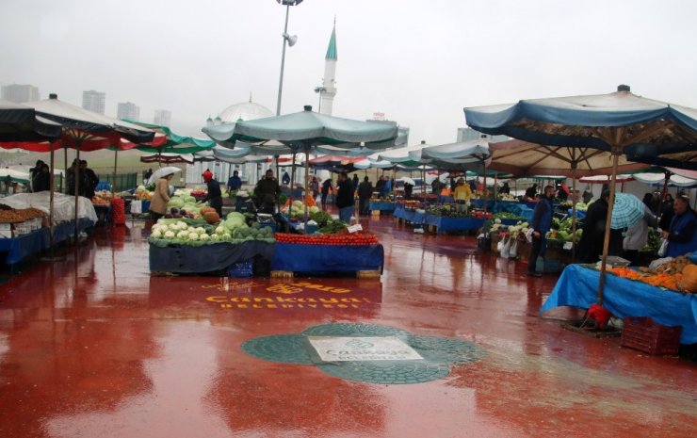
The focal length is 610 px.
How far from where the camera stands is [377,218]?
28.9 m

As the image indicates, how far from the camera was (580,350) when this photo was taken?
753 cm

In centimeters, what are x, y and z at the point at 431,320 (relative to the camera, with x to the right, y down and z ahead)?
(119, 145, 866)

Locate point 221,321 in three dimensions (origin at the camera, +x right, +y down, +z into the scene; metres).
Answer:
(-1.66, 1.35, 7.94)

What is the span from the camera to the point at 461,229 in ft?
70.7

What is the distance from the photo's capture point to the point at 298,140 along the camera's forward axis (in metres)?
11.9

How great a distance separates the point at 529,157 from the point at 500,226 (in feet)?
11.3

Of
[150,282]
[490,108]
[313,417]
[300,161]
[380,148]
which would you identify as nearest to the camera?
[313,417]

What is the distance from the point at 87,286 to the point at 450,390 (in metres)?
6.55

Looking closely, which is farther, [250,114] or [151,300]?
[250,114]

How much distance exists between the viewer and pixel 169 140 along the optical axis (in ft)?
71.8

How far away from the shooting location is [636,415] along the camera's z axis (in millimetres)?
5367

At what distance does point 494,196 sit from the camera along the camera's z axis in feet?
89.8

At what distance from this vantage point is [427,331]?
26.3 ft

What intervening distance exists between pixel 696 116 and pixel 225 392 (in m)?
6.51

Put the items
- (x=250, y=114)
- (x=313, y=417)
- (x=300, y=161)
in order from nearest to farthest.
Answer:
(x=313, y=417) → (x=300, y=161) → (x=250, y=114)

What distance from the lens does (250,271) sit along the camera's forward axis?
441 inches

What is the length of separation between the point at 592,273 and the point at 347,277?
4684mm

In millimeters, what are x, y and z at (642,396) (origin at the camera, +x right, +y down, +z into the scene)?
(2885, 1735, 5938)

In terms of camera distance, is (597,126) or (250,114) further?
(250,114)

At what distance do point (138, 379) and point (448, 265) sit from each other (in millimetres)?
9779

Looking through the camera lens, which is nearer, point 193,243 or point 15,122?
point 15,122

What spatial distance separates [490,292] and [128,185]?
35.5 metres
